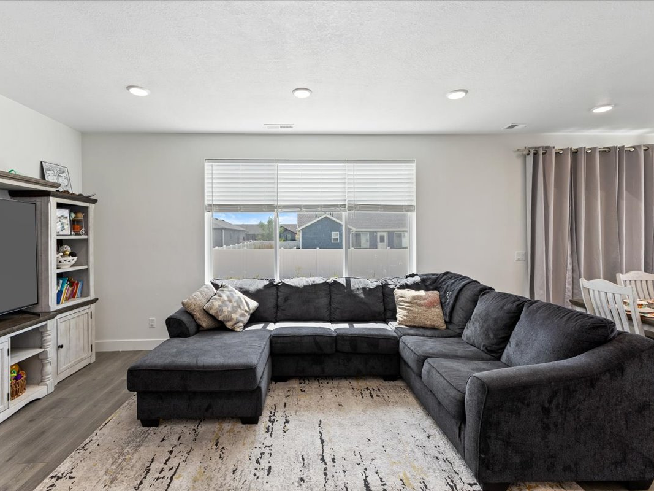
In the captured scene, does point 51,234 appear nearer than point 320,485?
No

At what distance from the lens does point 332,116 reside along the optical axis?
11.6 feet

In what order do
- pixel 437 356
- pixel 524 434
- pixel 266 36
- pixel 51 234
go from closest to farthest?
1. pixel 524 434
2. pixel 266 36
3. pixel 437 356
4. pixel 51 234

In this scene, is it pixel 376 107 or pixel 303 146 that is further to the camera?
pixel 303 146

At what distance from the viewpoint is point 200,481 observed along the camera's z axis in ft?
6.12

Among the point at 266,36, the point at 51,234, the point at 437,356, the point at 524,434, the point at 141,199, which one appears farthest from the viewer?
the point at 141,199

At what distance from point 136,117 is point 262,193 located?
1508 mm

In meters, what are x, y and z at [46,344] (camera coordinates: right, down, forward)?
(-2.41, 0.85, 2.94)

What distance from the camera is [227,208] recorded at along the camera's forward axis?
4.16m

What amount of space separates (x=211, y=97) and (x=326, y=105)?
103 centimetres

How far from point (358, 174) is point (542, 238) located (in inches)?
90.7

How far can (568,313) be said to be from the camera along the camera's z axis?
2.13 m

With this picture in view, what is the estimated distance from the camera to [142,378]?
2.31 metres

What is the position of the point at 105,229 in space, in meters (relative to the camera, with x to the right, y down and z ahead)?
(-2.63, -0.19, 4.06)

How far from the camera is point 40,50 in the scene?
224 cm

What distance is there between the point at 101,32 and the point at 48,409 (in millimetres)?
2766

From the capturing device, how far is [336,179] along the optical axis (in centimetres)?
425

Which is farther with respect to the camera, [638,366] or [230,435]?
[230,435]

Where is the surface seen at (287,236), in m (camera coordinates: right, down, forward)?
(-0.49, -0.11, 4.25)

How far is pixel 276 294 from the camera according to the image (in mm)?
3755

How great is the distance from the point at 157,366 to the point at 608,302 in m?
3.42

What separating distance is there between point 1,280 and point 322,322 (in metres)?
2.68

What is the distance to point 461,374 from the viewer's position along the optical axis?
2.15 metres
